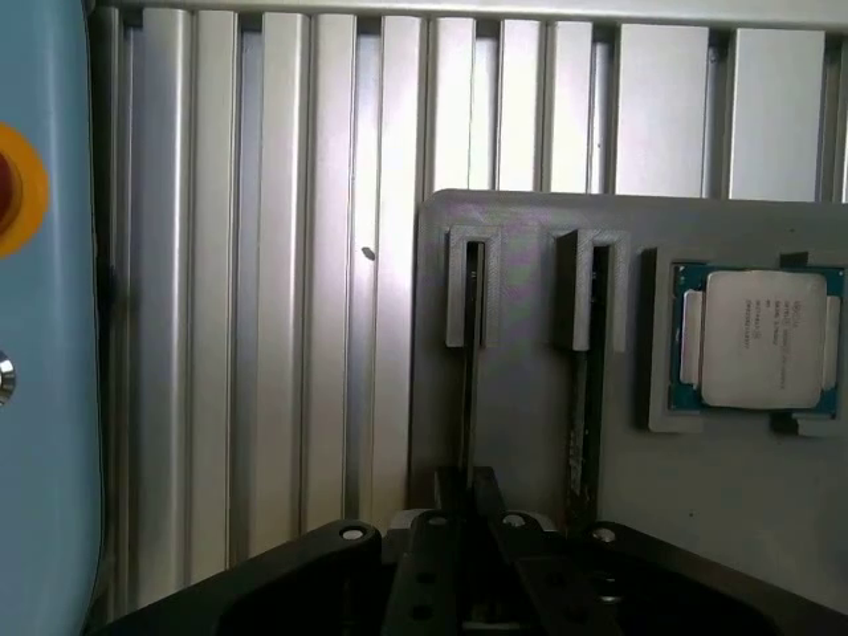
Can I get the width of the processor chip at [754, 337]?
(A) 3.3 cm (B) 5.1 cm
B
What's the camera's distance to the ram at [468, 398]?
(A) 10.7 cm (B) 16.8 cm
B
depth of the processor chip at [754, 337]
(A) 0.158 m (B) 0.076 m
A
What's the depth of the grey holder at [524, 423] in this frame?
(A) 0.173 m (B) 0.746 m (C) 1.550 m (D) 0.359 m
A
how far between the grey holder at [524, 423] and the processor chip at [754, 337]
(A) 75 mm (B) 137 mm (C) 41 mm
A
